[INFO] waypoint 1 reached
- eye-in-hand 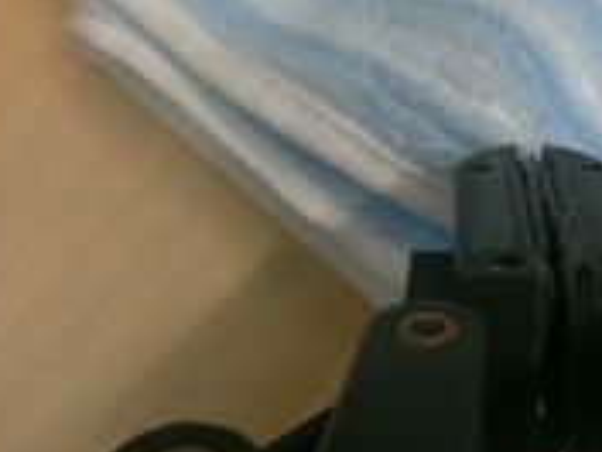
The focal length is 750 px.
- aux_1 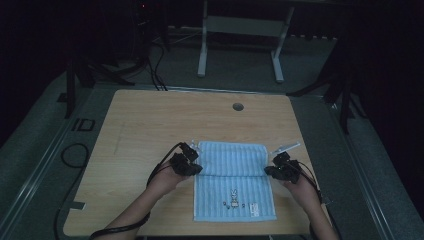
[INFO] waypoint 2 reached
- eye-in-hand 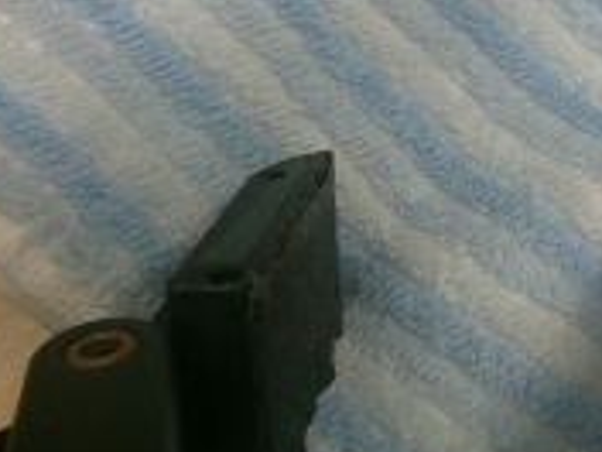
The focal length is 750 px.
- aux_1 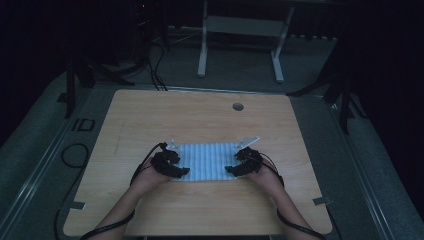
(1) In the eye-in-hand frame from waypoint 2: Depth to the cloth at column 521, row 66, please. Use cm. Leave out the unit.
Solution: 10.1
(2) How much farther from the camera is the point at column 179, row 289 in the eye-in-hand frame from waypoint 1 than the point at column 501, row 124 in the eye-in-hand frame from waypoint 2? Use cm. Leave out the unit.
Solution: 4.1
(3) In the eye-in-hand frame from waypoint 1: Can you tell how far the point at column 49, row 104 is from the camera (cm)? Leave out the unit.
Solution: 14.8
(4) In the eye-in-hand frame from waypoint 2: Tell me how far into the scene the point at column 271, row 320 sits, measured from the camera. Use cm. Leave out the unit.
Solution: 7.2
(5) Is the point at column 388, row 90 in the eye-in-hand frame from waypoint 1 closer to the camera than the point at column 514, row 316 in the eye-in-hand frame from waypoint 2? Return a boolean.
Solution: False
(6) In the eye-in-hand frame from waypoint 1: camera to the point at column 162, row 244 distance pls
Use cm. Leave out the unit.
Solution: 14.1
